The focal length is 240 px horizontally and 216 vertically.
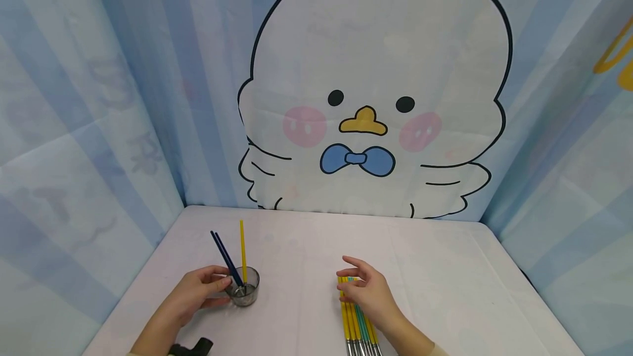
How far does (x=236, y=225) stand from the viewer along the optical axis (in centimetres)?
73.8

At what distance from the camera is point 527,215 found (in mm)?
646

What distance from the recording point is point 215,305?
50.0 cm

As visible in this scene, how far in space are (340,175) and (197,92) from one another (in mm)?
427

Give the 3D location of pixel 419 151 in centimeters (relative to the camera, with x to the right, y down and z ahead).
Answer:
(28.5, -8.5, 65.1)

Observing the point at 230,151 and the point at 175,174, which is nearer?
the point at 230,151

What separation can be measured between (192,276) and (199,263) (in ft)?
0.678

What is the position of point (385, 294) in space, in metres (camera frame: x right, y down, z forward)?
(0.137, 0.243, 0.460)

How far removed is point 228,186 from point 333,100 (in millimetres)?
400

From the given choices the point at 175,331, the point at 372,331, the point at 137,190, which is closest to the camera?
the point at 175,331

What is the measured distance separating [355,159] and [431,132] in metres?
0.211

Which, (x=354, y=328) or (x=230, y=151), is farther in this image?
(x=230, y=151)

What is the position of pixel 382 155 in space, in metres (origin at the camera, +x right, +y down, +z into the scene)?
(0.188, -0.076, 0.664)

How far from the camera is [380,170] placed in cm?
68.3

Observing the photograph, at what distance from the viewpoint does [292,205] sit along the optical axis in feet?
2.560

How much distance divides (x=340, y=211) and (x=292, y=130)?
346 mm

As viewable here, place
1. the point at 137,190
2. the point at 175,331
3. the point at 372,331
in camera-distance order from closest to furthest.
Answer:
the point at 175,331
the point at 372,331
the point at 137,190

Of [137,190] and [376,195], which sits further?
[376,195]

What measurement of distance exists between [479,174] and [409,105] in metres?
0.324

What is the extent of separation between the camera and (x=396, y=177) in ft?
2.312

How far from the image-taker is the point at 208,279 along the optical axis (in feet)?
1.698

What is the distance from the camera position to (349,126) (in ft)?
2.038

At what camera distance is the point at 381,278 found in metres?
0.484
